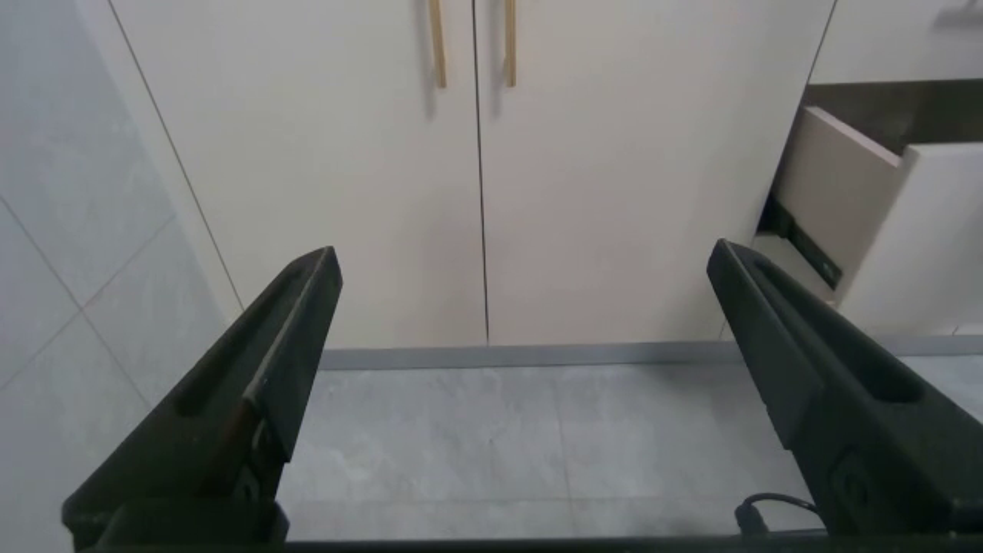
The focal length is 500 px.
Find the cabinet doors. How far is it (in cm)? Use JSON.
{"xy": [615, 152], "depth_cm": 68.4}
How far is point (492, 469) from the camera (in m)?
0.86
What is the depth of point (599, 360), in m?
1.02
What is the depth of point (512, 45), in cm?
57.6
